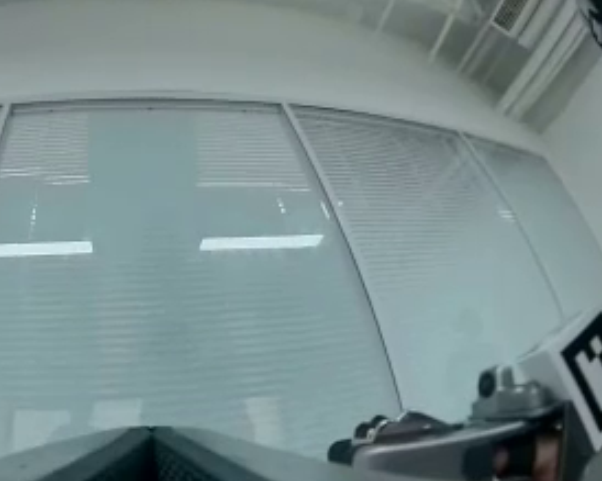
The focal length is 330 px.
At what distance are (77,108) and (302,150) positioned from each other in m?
0.809

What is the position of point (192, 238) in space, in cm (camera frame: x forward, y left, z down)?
(83.6, 27.5, -0.7)

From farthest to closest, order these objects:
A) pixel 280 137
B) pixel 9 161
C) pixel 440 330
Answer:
pixel 280 137, pixel 440 330, pixel 9 161

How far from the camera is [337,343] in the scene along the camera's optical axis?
856 millimetres

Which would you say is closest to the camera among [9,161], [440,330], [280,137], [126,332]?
[126,332]

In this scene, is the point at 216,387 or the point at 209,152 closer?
the point at 216,387

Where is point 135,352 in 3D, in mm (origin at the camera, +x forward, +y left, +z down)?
(624, 337, 247)

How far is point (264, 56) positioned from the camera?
5.005ft

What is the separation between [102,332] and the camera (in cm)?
61.1

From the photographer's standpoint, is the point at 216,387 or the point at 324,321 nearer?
the point at 216,387

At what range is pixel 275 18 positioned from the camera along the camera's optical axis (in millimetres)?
1858

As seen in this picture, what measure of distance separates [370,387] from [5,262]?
3.156ft

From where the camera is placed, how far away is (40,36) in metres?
1.072

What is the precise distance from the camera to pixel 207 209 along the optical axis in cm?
90.6

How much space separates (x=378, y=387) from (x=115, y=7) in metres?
2.051

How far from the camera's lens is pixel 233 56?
1.429 metres

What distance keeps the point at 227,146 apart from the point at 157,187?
1.014 ft

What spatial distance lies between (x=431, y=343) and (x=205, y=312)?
658 millimetres

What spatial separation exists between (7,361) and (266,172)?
913 mm

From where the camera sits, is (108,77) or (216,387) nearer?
(216,387)

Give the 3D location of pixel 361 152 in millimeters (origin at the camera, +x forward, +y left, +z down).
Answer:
(1354, -240, -332)

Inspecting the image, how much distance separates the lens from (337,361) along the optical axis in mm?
831

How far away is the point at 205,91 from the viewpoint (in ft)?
3.918
